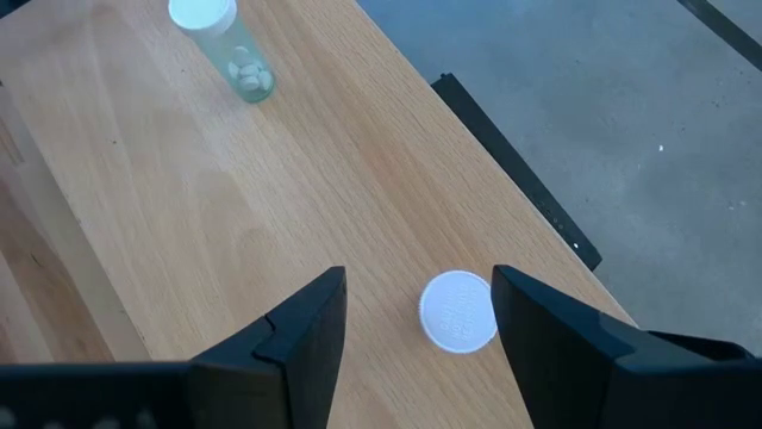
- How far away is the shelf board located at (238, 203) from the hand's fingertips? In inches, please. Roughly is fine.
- About 5 inches.
